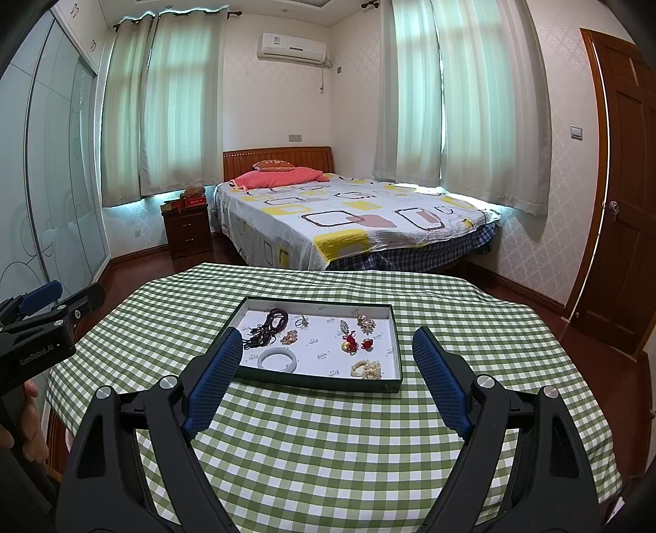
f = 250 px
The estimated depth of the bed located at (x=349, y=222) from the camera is 1.0 meters.
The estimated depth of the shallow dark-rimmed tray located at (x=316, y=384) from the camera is 0.4 meters.
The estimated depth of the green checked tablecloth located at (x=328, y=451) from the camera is 0.3 meters.
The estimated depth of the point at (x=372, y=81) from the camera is 2.1 meters.
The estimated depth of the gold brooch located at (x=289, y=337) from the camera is 0.5 meters.
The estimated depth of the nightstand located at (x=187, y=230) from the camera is 2.1 meters.
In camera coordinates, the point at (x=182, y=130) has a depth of 2.0 meters.
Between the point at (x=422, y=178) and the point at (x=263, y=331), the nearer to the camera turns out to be the point at (x=263, y=331).
